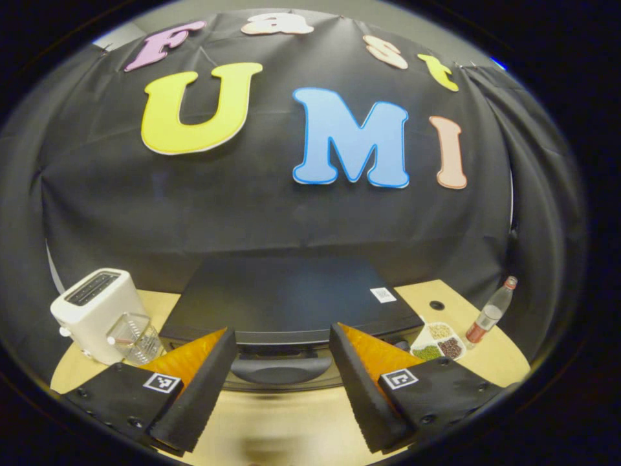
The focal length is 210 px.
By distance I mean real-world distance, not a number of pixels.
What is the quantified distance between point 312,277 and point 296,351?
0.161 meters

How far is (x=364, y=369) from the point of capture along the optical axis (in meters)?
0.078

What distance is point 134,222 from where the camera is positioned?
1.352ft

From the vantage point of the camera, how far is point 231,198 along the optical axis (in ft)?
1.536

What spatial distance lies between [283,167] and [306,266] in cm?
27.3

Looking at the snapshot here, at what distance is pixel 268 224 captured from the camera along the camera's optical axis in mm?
507

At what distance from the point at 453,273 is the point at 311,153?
785 mm

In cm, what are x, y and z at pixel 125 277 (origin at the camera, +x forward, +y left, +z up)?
(30.7, 40.0, -11.1)

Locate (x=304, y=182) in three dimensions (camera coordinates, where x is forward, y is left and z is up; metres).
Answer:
(0.498, 0.013, 0.141)

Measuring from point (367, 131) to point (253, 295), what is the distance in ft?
1.742

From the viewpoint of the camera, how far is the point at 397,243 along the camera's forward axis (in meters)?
0.601

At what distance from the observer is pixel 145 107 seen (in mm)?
316

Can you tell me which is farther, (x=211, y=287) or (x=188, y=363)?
(x=211, y=287)

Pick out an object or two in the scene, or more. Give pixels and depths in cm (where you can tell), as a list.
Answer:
- clear glass container (138, 337)
- black electric oven (283, 294): 28.6 cm
- small bottle (490, 312)
- white toaster (94, 312)

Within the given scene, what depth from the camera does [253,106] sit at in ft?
1.346

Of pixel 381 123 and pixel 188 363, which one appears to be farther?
pixel 381 123

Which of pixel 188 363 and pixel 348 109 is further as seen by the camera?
pixel 348 109

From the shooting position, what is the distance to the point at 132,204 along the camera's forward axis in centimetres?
39.6
